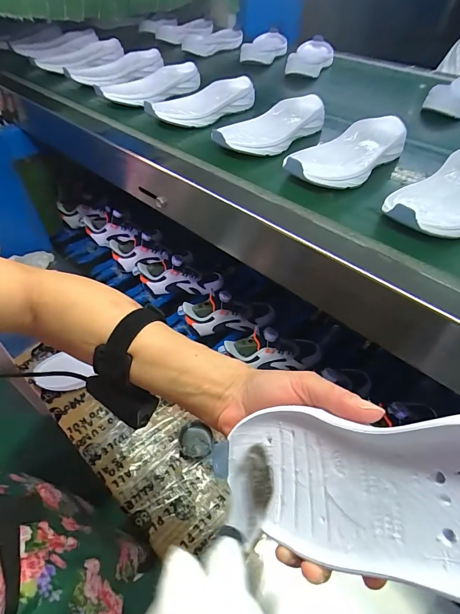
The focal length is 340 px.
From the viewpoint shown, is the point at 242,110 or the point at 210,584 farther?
the point at 242,110

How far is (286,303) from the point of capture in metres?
0.788

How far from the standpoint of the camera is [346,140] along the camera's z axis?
1.559 ft

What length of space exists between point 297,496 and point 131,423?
0.178 metres

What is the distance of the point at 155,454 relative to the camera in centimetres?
57.7

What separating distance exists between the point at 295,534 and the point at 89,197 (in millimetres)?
1038

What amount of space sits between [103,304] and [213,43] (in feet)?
2.838

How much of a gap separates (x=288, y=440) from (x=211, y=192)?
30.2cm

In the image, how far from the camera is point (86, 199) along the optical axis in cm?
102.3

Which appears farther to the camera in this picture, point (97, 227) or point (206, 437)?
point (97, 227)

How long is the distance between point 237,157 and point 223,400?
34.7 cm

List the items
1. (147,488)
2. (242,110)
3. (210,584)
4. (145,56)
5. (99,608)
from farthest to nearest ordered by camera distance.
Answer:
(145,56), (242,110), (147,488), (99,608), (210,584)

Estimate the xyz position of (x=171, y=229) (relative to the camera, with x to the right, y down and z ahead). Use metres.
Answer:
(-0.168, -0.222, 0.991)

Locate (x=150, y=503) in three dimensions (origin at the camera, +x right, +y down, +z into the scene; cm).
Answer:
(-12.2, 30.2, 52.8)

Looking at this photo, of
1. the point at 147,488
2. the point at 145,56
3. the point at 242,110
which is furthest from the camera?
the point at 145,56

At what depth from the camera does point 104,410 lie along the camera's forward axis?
0.630 m

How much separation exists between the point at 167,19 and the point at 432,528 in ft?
3.893

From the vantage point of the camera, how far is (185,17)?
939mm

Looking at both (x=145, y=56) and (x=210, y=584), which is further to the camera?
(x=145, y=56)

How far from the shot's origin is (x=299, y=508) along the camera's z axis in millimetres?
216

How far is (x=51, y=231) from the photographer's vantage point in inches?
41.14

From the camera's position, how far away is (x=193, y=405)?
0.283 meters

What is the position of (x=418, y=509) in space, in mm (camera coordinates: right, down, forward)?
(90, 96, 164)
